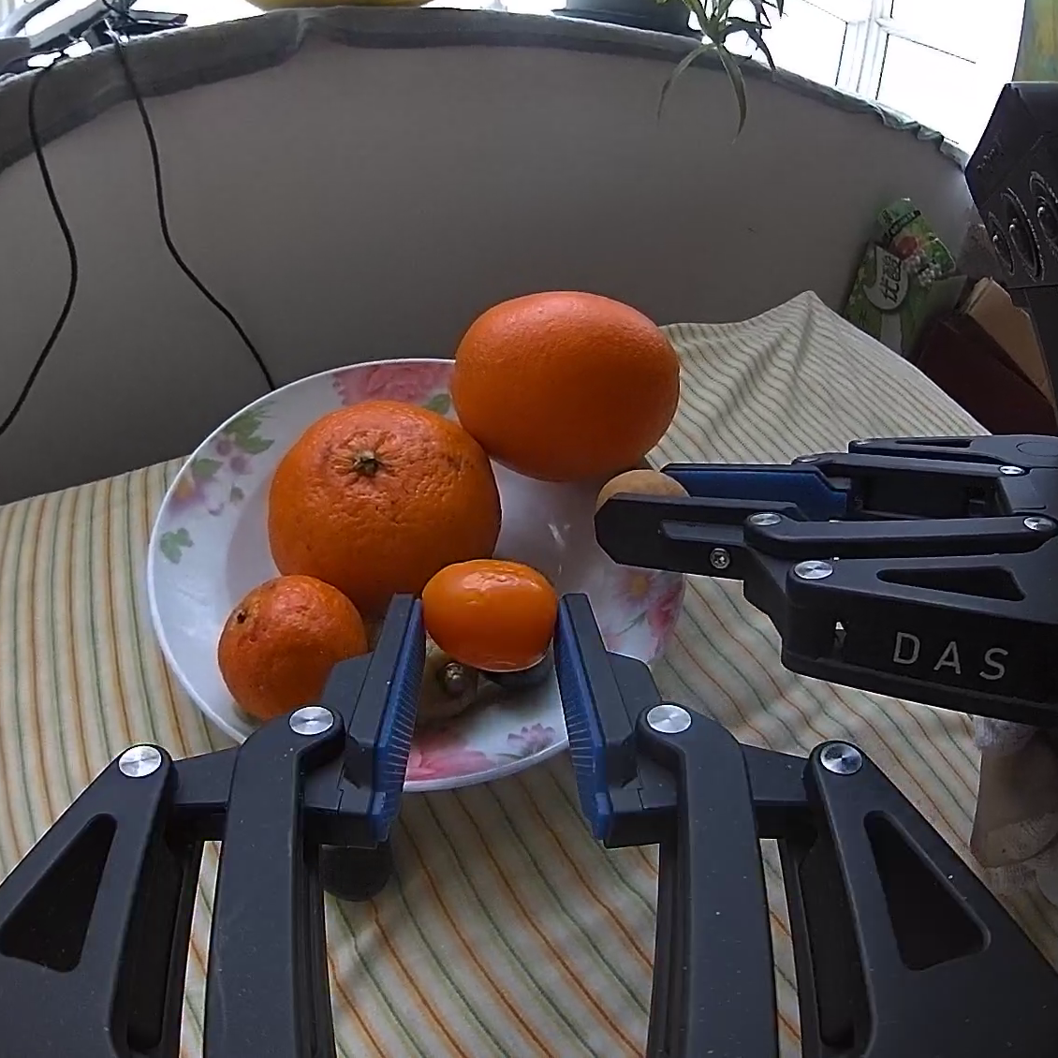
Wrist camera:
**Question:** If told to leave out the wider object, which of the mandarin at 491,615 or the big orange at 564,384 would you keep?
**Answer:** The mandarin.

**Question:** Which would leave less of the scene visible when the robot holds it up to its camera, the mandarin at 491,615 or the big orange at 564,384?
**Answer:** The big orange.

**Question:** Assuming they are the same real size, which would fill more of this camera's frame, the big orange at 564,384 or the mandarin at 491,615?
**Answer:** The mandarin.

